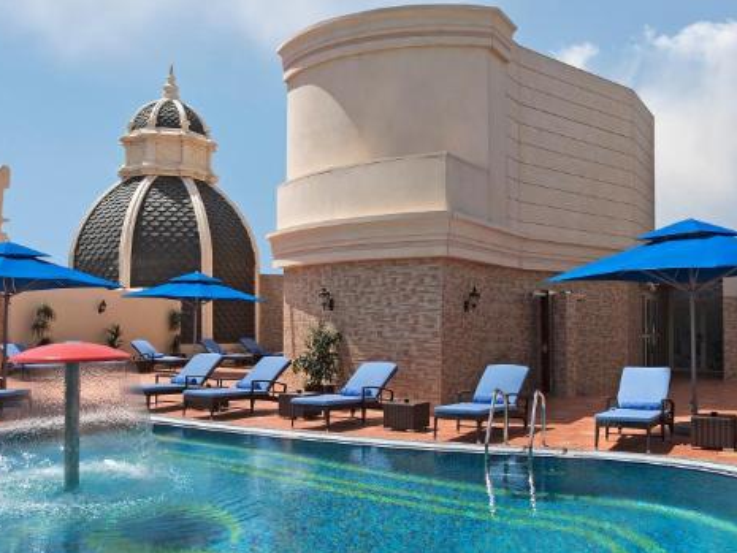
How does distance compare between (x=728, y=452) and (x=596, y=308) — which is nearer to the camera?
(x=728, y=452)

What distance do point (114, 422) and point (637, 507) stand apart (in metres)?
11.3

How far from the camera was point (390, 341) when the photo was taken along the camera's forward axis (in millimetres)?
13925

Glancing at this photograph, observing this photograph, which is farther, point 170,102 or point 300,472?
point 170,102

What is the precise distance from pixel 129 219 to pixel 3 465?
22.4 meters

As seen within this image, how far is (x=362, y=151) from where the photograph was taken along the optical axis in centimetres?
1544

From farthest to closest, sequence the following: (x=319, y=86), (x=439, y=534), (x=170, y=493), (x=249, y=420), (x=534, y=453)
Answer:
(x=319, y=86)
(x=249, y=420)
(x=534, y=453)
(x=170, y=493)
(x=439, y=534)

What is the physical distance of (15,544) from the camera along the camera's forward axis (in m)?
6.29

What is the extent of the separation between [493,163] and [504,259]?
6.69ft

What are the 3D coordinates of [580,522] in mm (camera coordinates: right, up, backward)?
(1988, -2281, -6491)

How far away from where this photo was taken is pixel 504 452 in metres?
9.83

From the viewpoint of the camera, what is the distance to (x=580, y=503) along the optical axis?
23.5ft

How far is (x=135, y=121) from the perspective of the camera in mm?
34384

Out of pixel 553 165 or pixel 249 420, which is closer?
pixel 249 420

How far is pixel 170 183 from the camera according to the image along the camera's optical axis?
33061 millimetres

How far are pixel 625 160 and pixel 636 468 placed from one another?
1222cm

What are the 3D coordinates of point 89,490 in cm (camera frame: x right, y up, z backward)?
(-313, -245, -851)

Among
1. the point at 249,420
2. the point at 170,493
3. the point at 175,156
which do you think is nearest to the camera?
the point at 170,493

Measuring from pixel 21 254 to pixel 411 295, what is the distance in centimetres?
708

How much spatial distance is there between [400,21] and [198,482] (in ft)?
33.6

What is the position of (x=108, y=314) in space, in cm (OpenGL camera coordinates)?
(-920, -142, -2716)

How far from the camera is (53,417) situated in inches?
653

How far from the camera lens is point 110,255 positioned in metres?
31.5
